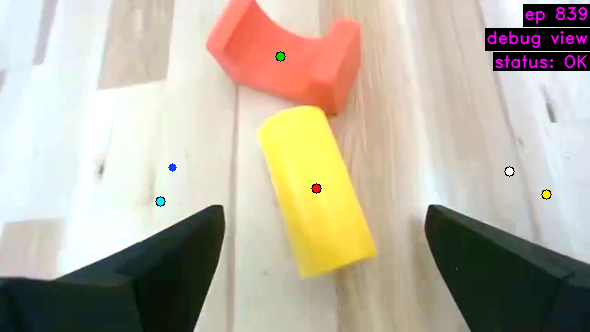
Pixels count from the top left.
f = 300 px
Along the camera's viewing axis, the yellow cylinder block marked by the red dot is 10 centimetres out.
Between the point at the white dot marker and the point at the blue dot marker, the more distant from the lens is the point at the blue dot marker.
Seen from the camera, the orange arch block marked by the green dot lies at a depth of 13 centimetres.
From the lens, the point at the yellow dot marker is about 11 centimetres away.
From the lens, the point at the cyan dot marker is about 14 centimetres away.
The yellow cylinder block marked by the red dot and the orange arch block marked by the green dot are 7 centimetres apart.
